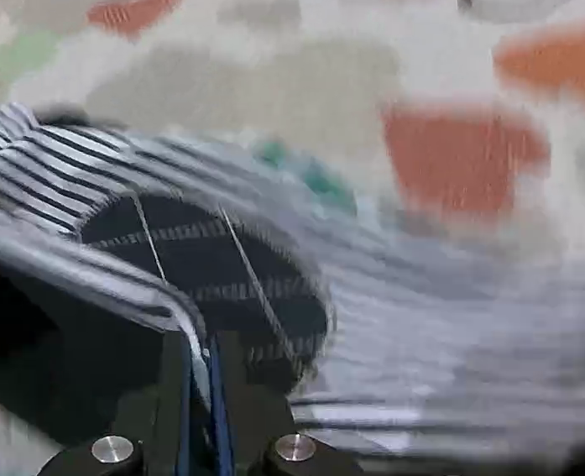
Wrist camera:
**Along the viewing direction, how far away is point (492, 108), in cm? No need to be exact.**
26

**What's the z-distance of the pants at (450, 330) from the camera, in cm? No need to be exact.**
18

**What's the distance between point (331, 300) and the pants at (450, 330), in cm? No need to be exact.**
5

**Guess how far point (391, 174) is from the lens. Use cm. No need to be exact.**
24

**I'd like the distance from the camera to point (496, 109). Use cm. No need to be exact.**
26

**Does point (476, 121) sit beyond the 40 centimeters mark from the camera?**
No

